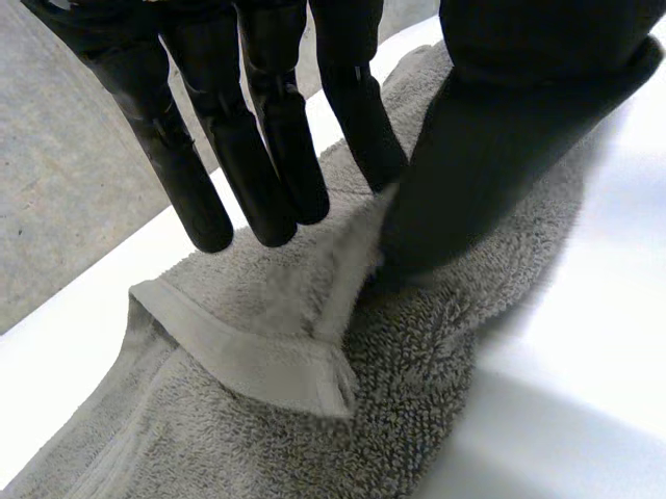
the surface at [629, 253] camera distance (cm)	21.7
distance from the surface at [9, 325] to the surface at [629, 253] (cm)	74.4
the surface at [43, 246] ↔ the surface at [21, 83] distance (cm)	23.3
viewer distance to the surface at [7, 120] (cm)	56.8
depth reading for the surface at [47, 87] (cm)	59.0
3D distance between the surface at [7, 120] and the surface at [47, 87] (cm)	7.1
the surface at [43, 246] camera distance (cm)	60.8
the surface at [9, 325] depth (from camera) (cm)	59.3
